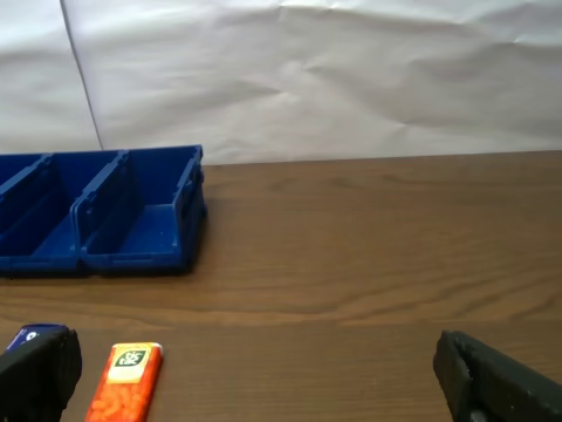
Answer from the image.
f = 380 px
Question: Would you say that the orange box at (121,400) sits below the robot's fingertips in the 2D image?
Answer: Yes.

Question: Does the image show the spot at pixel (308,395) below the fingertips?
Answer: Yes.

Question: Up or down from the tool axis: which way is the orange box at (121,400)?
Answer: In the tool frame, pointing straight at the orange box at (121,400) requires the gripper to move down.

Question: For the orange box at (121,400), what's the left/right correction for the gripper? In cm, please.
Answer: 9.4 centimeters left to line up with the orange box at (121,400).

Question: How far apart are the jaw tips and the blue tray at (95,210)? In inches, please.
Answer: Around 12.8 inches, I'd say.

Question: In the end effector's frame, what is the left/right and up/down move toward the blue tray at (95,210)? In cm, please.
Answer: The sideways and vertical offset from the gripper's axis to the blue tray at (95,210) is 16.9 centimeters left and 10.2 centimeters down.

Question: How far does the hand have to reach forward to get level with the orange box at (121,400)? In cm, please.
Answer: That'd be 8.8 centimeters.

